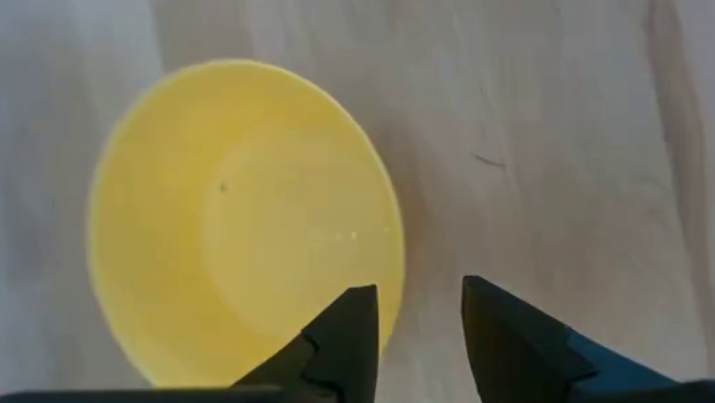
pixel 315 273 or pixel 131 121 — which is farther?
pixel 315 273

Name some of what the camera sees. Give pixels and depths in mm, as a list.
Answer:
- yellow mini bowl (244, 225): 188 mm

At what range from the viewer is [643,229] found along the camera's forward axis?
139 millimetres

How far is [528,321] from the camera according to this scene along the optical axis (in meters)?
0.076

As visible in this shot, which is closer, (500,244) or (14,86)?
(500,244)

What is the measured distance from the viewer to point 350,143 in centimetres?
16.5

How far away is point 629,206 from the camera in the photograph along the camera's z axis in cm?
14.0

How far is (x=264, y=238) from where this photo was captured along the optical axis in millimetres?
186

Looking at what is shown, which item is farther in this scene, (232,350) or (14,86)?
(14,86)

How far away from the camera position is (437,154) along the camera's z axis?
0.530 feet

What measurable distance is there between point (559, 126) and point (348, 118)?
7.2 cm

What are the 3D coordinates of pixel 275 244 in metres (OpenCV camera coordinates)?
(-0.034, 0.018, 0.184)

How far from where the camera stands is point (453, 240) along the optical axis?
0.161 m

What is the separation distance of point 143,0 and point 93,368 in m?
0.188

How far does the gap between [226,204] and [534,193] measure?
12.5 cm

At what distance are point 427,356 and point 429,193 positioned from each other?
0.064m

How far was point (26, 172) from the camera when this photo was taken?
0.789 feet

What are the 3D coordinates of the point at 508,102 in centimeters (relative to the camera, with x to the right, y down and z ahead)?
(5.3, -3.5, 15.2)
